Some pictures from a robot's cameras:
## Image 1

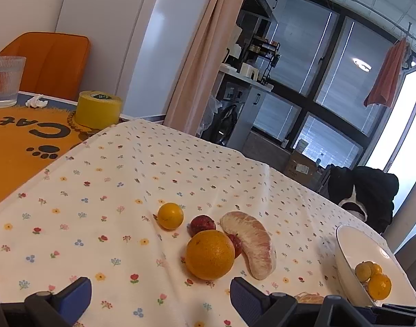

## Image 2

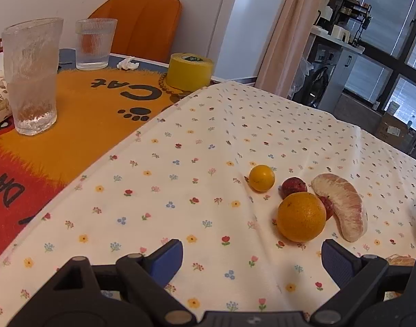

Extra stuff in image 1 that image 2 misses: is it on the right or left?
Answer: right
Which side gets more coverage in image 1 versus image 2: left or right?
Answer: right
